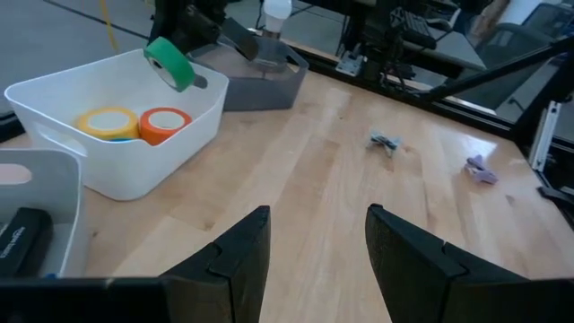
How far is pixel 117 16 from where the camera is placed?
9.814ft

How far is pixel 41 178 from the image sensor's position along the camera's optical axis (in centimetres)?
22.3

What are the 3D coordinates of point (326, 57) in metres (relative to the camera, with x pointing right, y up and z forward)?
(0.098, 0.277, 0.755)

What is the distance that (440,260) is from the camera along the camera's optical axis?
6.4 cm

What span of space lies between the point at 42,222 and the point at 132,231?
66 millimetres

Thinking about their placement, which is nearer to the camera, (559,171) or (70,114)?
(70,114)

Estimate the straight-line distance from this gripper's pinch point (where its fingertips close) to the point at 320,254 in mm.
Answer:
200

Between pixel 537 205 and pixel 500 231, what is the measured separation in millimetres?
140

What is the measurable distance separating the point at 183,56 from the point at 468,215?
423mm

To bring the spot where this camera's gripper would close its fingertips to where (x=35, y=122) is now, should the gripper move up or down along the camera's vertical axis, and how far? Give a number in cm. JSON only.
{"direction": "up", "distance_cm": 5.7}

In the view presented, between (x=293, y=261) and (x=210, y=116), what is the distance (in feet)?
0.659

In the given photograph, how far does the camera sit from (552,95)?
1.928ft

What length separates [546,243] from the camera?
0.393 metres

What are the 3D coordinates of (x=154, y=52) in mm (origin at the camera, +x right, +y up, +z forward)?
(-147, 122, 315)

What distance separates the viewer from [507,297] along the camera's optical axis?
0.045 metres

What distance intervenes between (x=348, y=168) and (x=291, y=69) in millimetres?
255

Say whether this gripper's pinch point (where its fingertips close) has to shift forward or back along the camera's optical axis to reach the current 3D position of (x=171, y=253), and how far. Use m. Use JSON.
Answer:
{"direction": "forward", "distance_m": 0.150}

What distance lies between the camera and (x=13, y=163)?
212 millimetres

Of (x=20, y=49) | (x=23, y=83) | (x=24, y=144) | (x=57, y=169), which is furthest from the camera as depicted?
(x=20, y=49)

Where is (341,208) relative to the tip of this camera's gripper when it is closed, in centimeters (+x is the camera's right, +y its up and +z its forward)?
(5.3, -3.5, 24.4)

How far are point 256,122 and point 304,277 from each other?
0.267 m

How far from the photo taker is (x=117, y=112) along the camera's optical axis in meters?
0.350

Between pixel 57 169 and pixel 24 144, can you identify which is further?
pixel 24 144

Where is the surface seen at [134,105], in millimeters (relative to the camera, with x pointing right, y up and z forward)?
(-217, 82, 404)

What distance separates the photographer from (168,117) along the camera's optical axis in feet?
1.202

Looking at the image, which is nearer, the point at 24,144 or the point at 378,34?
the point at 24,144

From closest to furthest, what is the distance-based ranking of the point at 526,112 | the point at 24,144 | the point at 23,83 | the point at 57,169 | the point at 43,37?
the point at 57,169 → the point at 23,83 → the point at 24,144 → the point at 526,112 → the point at 43,37
